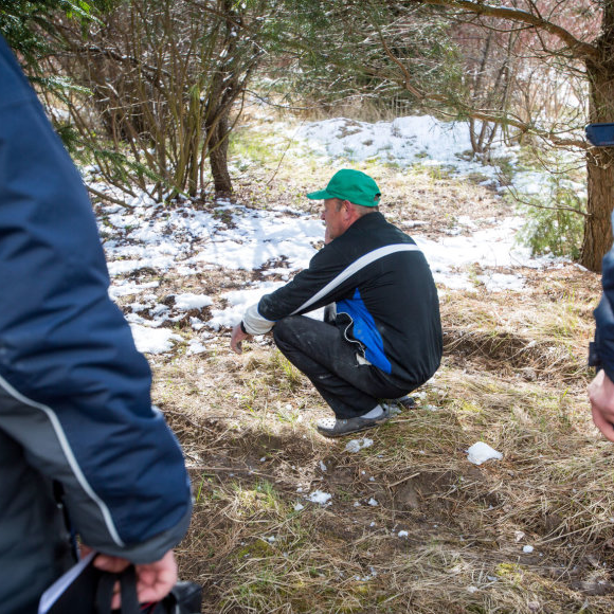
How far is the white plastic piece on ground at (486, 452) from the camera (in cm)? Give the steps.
Edge pixels: (468, 460), (499, 452)
True size ≈ 14.1 cm
Apparent size = √((499 - 468)² + (460 - 452)²) = 32 px
Focal length ≈ 680 px
Depth = focal length · true size / apparent size = 680 · 14.1 / 32 = 299.6 cm
